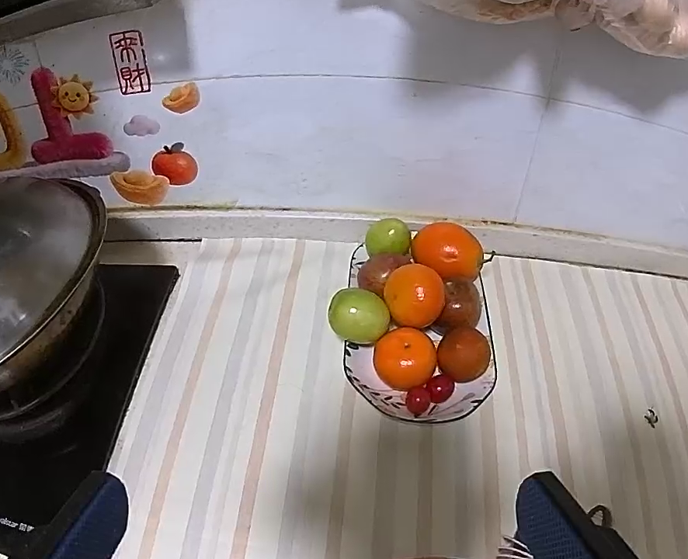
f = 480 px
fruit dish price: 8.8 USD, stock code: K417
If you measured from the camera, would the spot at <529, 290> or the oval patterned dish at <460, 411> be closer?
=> the oval patterned dish at <460, 411>
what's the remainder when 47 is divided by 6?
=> The remainder is 5, since 6 times 7 is 42.
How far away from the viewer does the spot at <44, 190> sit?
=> 17.1 in
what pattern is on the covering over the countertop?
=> Stripes in muted colors
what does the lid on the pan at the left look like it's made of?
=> Mostly clear glass
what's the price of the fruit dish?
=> 8.8 USD
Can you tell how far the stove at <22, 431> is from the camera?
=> 16.0 in
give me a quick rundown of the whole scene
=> A kitchen counter with a dish of mixed fruit in the middle, including orange, green and dark red pieces. A covered pan sits on a black stove at the left, and the wall behind has colorful stickers. Dark gripper fingers show at the bottom edge.
